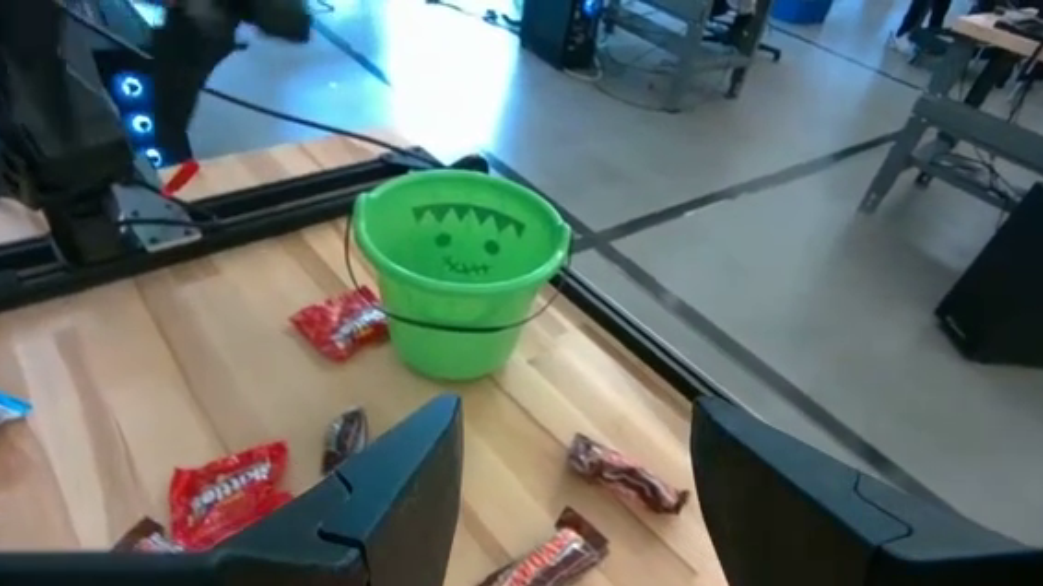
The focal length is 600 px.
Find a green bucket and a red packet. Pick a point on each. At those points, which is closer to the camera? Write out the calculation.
Green bucket: pixel (461, 236), depth ~ 55.9 cm
Red packet: pixel (225, 494), depth ~ 40.0 cm
Depths: 40.0 < 55.9
Closer to the camera: red packet
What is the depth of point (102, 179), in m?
0.499
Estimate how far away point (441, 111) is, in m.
2.920
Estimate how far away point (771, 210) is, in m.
2.681
